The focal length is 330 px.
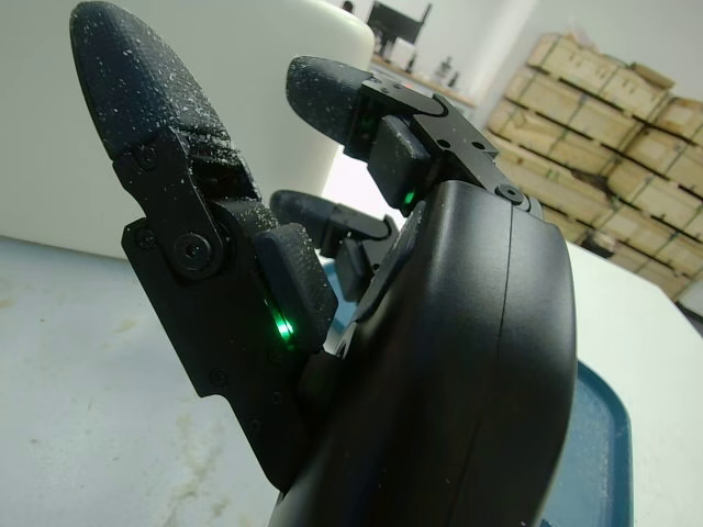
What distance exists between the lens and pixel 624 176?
2846 millimetres

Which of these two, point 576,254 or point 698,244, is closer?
point 576,254

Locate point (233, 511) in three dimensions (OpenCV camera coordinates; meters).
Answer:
(-0.043, 0.102, 0.132)

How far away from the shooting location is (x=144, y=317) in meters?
0.182

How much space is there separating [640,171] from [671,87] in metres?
0.689

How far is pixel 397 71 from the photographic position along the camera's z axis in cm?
343.1

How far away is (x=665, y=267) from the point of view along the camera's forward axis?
2.922m

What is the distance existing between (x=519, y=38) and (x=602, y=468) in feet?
12.051

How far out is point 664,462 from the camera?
0.816 ft

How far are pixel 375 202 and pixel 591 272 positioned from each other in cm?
38.1

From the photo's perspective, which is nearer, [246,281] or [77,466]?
[246,281]

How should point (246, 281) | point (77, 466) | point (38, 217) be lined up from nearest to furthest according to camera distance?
point (246, 281) < point (77, 466) < point (38, 217)

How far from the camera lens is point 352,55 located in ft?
0.491

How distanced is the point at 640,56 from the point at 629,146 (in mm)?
719

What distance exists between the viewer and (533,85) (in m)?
2.775

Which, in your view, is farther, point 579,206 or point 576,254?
point 579,206

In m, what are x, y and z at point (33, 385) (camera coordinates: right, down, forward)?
(-0.130, 0.054, 0.136)

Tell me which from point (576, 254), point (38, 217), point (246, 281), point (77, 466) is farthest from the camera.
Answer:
point (576, 254)

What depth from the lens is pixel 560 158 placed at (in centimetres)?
297.8

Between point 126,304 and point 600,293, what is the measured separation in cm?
57.7

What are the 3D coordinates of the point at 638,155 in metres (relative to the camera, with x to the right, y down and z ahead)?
(2.559, -0.877, 2.769)

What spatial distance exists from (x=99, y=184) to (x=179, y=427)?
0.126m

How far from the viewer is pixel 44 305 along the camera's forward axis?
0.165m
